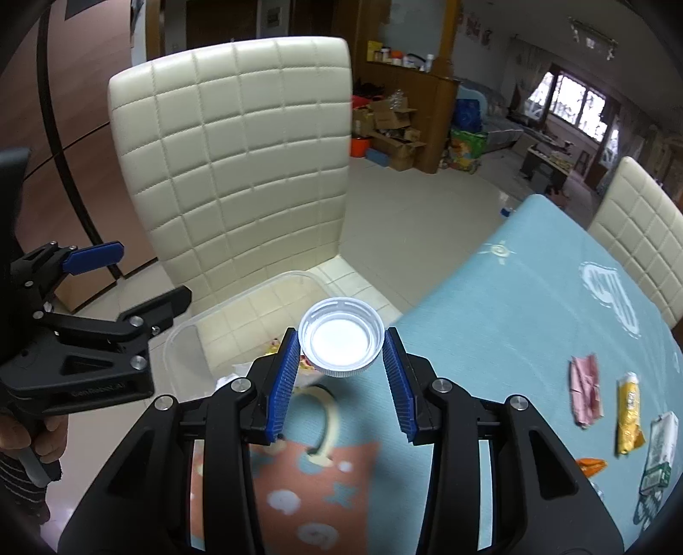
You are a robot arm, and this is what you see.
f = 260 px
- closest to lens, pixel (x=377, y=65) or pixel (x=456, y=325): pixel (x=456, y=325)
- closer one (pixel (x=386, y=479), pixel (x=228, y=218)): pixel (x=386, y=479)
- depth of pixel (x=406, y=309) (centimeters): 110.9
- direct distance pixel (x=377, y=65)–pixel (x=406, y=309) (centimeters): 203.0
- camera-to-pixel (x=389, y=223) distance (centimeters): 149.9
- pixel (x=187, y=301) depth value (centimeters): 13.5
